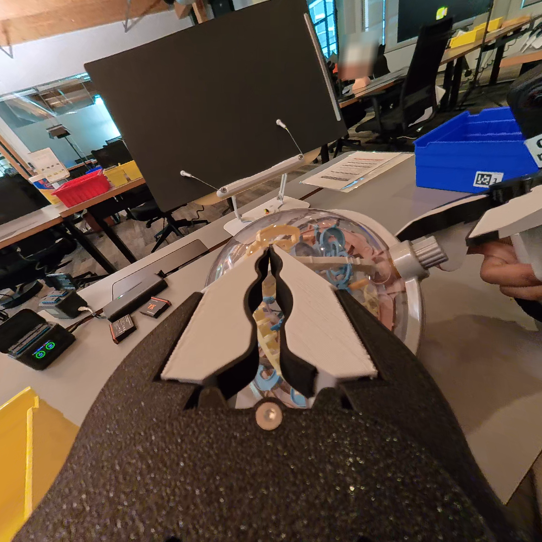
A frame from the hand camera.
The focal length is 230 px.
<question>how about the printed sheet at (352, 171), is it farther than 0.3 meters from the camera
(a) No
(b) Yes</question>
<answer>b</answer>
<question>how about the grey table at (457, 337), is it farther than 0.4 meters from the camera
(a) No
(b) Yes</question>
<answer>a</answer>
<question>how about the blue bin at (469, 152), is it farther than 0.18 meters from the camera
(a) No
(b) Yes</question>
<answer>b</answer>
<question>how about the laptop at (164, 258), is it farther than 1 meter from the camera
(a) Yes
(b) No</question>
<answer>b</answer>
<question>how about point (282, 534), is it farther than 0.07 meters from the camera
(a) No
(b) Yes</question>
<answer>a</answer>
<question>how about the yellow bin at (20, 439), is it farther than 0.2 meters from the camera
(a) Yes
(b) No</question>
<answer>a</answer>
